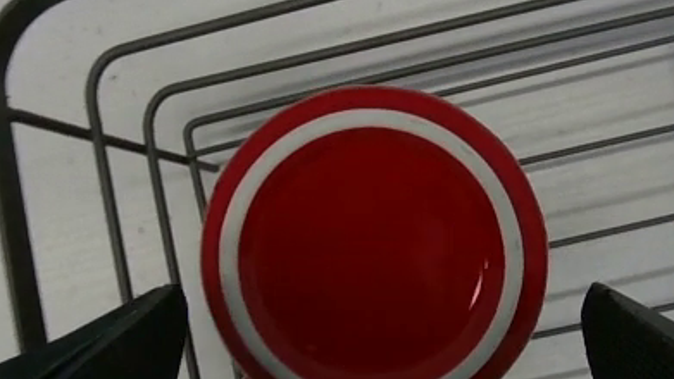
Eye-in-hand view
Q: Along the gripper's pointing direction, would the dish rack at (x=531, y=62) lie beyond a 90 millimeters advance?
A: yep
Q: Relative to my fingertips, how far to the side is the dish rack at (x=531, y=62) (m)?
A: 0.057 meters right
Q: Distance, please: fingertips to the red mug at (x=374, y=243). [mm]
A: 12 millimeters
